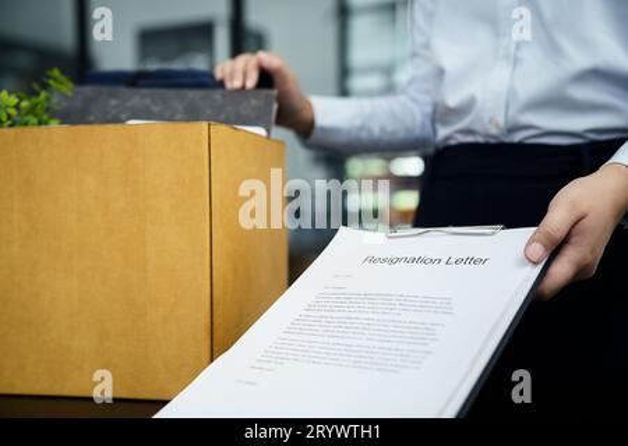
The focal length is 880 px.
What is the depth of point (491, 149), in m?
1.044
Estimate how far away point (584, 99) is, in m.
0.968
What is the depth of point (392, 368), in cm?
67.8
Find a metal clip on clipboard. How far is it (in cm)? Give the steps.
Pixel: (447, 230)
Edges: (387, 234), (504, 227)
Size in the image = √((504 − 387)² + (234 − 227)²) = 117 px
True size ≈ 10.7 cm
Distance = focal length × true size / size in the image = 880 × 10.7 / 117 = 80.5 cm
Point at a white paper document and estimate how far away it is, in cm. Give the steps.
Pixel: (374, 332)
Edges: (157, 416), (542, 265)
Size in the image = √((542 − 157)² + (416 − 265)²) = 414 px
True size ≈ 33.6 cm
Distance = focal length × true size / size in the image = 880 × 33.6 / 414 = 71.4 cm
